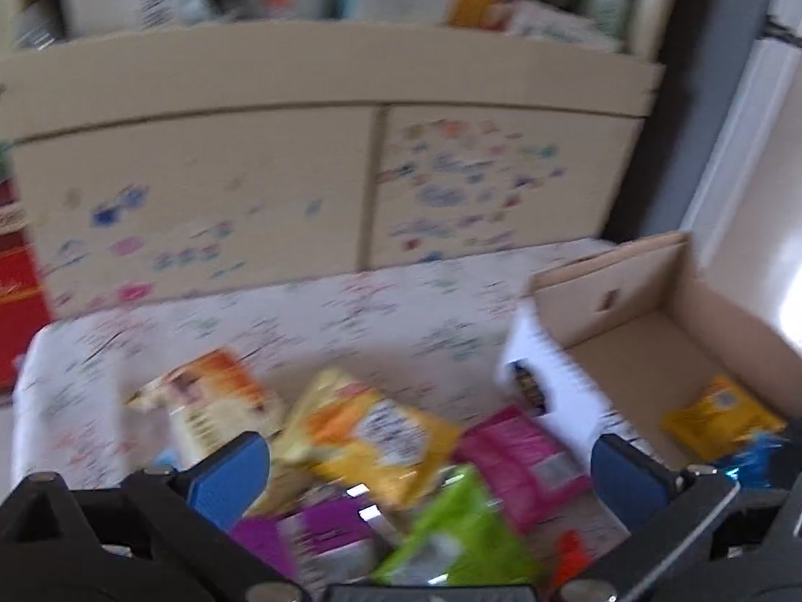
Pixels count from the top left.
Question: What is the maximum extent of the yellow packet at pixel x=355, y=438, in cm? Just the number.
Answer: 8.2

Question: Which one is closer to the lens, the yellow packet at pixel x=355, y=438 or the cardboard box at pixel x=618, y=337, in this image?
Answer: yellow packet

